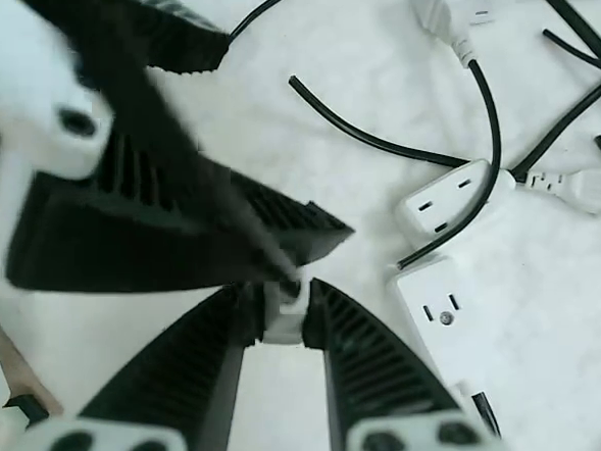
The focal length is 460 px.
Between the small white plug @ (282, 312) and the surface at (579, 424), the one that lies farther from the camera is the surface at (579, 424).
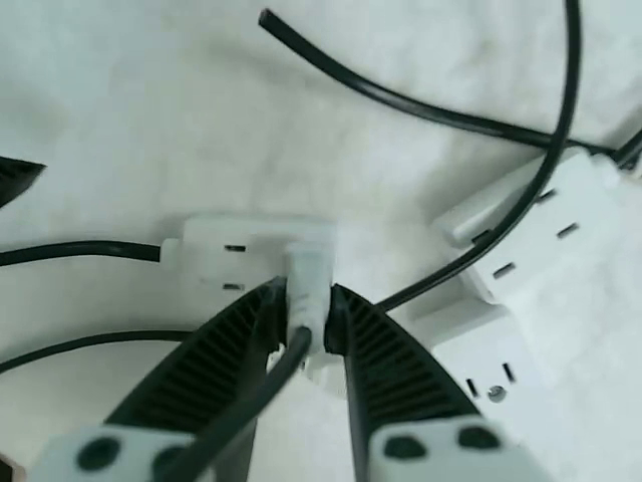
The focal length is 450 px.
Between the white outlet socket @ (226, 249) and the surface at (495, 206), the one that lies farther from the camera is the white outlet socket @ (226, 249).
